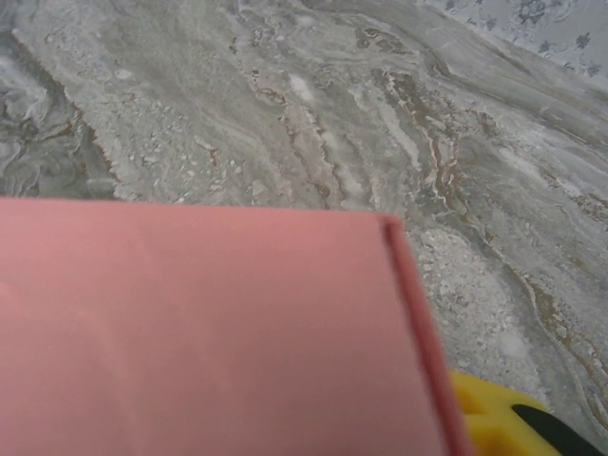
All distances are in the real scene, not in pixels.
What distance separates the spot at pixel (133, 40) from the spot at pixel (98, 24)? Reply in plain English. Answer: The distance of the spot at pixel (133, 40) from the spot at pixel (98, 24) is about 3 centimeters.
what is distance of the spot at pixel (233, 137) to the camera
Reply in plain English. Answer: The estimated depth of the spot at pixel (233, 137) from the camera is 21 centimeters.
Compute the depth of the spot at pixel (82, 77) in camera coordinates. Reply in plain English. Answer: The spot at pixel (82, 77) lies at roughly 22 centimeters from the camera.
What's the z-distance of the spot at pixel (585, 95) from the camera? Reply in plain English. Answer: The camera is separated from the spot at pixel (585, 95) by 33 centimeters.
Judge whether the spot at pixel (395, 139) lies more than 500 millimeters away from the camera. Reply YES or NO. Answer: NO
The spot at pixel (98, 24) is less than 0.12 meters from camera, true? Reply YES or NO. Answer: NO
